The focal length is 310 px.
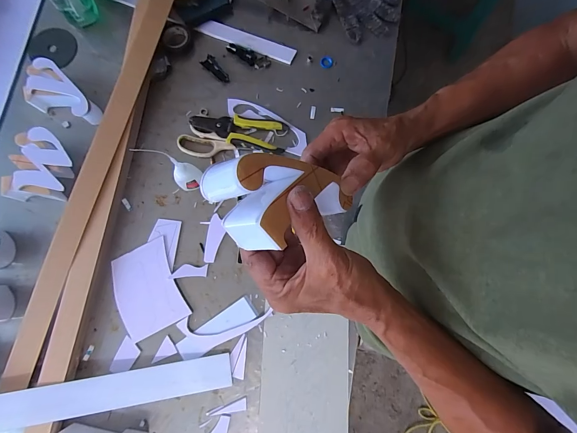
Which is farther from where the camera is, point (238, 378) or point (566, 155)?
point (238, 378)

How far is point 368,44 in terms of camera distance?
2.007 feet

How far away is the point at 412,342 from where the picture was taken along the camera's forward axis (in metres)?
0.263

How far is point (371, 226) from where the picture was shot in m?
0.376

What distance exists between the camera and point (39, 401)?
1.473ft

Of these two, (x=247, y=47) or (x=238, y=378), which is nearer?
(x=238, y=378)

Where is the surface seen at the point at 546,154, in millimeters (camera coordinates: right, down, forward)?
(194, -47, 233)

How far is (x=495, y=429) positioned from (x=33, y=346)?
61.7cm

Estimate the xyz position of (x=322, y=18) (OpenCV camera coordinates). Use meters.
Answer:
(0.066, -0.387, 0.603)

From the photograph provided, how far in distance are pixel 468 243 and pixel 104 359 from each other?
0.543 m

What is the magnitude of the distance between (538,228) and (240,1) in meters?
0.675

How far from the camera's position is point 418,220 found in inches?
12.17

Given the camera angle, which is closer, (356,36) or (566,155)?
(566,155)

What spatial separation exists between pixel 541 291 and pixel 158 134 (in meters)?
0.582

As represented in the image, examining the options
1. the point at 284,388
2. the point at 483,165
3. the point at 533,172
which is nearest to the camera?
the point at 533,172

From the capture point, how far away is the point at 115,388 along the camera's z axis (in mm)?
460

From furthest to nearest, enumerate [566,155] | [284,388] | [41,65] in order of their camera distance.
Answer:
[41,65]
[284,388]
[566,155]

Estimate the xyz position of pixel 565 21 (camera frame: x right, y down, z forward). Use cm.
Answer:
(31.0, -21.9, 34.6)

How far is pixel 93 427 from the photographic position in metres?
0.469

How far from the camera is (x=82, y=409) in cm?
45.2

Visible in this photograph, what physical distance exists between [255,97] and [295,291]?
0.446 meters

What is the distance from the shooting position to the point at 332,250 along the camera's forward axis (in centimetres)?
23.2

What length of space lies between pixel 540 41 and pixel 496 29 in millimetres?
1614
